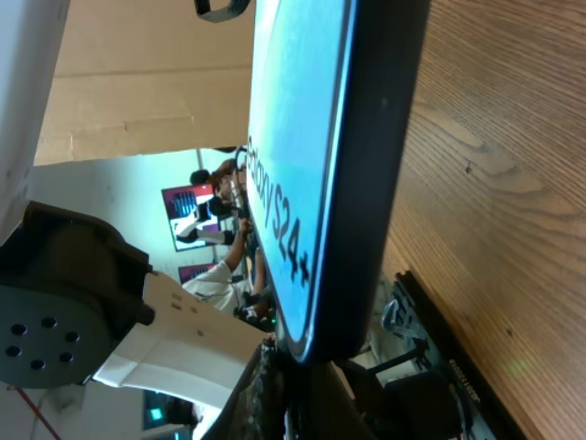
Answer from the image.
the spot at pixel column 375, row 64 range from camera (cm) = 3.8
depth at the spot at pixel column 10, row 317 (cm) = 18.9
the spot at pixel column 375, row 64–the spot at pixel column 10, row 317 distance (cm) = 21.6
the spot at pixel column 1, row 42 depth (cm) = 15.9
the spot at pixel column 26, row 265 depth (from camera) (cm) = 20.7
closest to lens, the spot at pixel column 484, row 214 or the spot at pixel column 204, row 319 = spot at pixel column 204, row 319
the spot at pixel column 167, row 171 observed depth (cm) = 364.1
